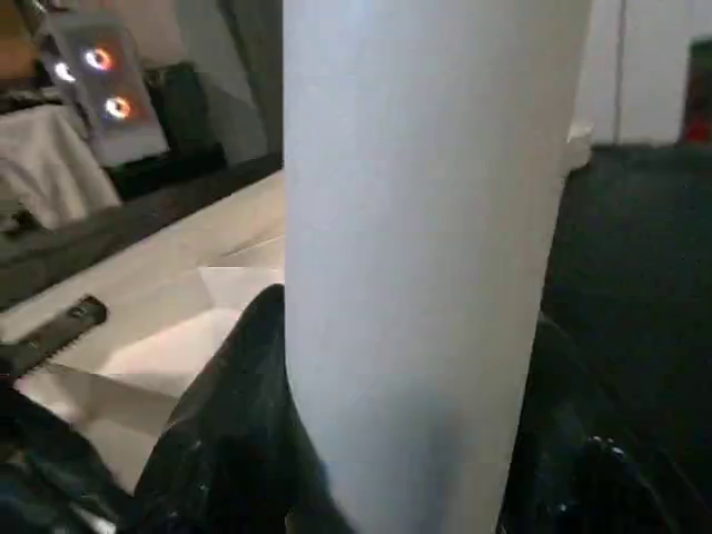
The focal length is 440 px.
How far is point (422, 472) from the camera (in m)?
0.066
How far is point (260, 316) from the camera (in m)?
0.078
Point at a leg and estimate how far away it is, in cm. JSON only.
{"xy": [434, 256], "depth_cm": 5.4}
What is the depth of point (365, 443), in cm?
6.5
